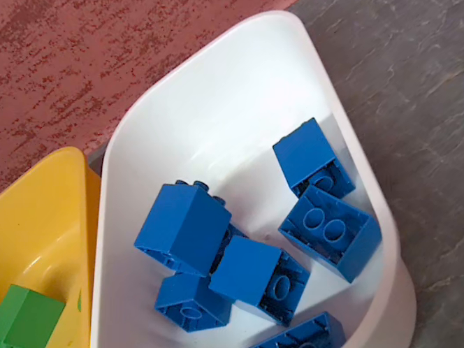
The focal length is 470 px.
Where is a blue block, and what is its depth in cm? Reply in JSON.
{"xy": [307, 157], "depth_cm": 27.6}
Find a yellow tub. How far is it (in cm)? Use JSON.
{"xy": [27, 242], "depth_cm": 41.4}
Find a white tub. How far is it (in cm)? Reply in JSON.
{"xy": [204, 125], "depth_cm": 36.9}
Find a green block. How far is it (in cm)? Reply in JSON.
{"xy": [22, 326], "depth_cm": 34.8}
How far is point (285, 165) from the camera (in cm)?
28.1
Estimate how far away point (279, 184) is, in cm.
32.1
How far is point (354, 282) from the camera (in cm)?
25.5
